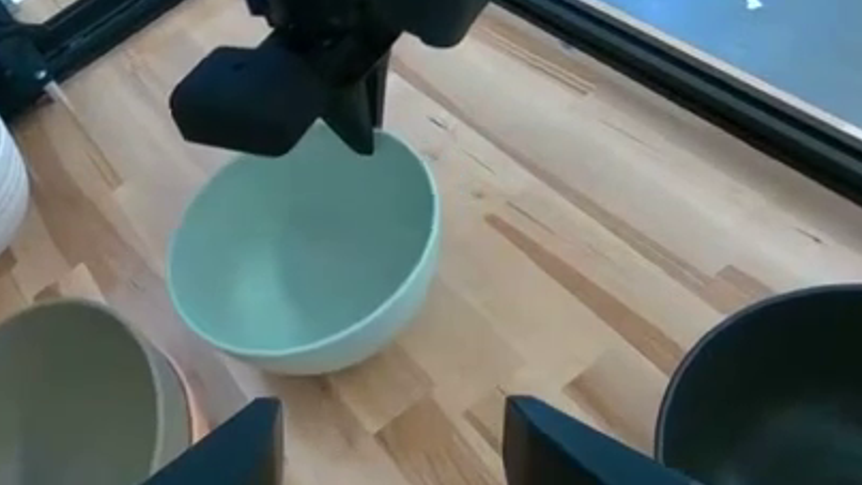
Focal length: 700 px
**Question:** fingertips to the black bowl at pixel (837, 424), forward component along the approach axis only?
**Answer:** 16.5cm

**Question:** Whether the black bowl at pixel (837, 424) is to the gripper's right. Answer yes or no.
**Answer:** yes

